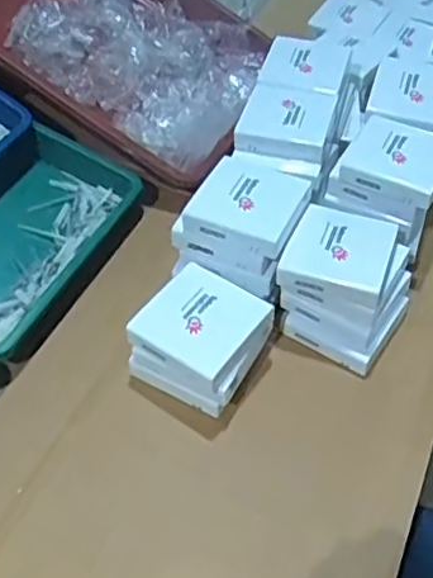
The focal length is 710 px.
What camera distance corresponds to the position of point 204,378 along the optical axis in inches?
21.54

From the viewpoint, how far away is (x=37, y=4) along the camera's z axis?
2.501 ft

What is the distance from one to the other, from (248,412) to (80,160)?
314 millimetres

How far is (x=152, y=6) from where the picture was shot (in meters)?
0.834

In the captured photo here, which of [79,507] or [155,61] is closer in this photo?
[79,507]

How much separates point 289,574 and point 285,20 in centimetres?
73.9

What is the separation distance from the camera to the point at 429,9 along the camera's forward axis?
873 millimetres

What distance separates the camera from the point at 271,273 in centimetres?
59.8

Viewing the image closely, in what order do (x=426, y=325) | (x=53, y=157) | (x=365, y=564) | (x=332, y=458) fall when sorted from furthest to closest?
(x=53, y=157) → (x=426, y=325) → (x=332, y=458) → (x=365, y=564)

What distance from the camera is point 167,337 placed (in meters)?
0.559

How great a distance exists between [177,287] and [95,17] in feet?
1.250

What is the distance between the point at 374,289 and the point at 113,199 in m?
0.295

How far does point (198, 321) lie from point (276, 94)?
25.6 cm

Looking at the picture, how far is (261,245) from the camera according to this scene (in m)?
0.573

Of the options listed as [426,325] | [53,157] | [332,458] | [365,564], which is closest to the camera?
[365,564]

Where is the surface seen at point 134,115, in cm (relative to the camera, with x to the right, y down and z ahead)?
(-8.7, -18.4, 74.8)

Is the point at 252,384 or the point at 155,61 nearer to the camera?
the point at 252,384

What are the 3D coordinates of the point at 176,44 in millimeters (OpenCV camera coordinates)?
(-47, -281, 800)

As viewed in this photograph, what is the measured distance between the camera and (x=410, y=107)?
0.660m

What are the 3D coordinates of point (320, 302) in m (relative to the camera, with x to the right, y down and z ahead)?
(0.088, 0.011, 0.593)

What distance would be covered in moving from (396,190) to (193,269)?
193mm

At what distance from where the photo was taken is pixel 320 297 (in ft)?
1.913

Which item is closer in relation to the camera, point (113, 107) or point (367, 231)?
point (367, 231)
